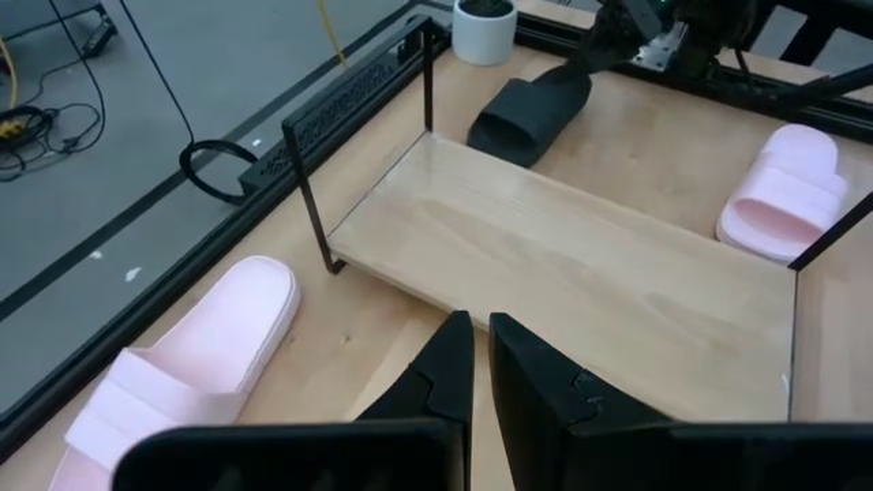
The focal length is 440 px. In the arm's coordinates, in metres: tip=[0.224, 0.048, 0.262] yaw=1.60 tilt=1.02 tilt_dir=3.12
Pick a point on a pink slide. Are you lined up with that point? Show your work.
Pink slide: at (150, 403)
Spot straight below the gripper: below the picture
Offset right in the picture ≈ -0.199 m
Offset up in the picture ≈ 0.055 m
Picture right, in the arm's axes = (cos(yaw), sin(yaw)) = (cos(1.60), sin(1.60)) = (-0.029, 1.000)
Picture up, in the arm's axes = (-sin(yaw), cos(yaw)) = (-1.000, -0.029)
Move = offset right · picture right + offset up · picture up = -0.199 · (-0.029, 1.000) + 0.055 · (-1.000, -0.029) = (-0.049, -0.201) m
Target = tip + move = (0.224, 0.048) + (-0.049, -0.201) = (0.175, -0.153) m
Distance to move = √((-0.049)² + (-0.201)²) = 0.207 m
Lined up (within 0.02 m)? 0.207 ≥ 0.02, so no
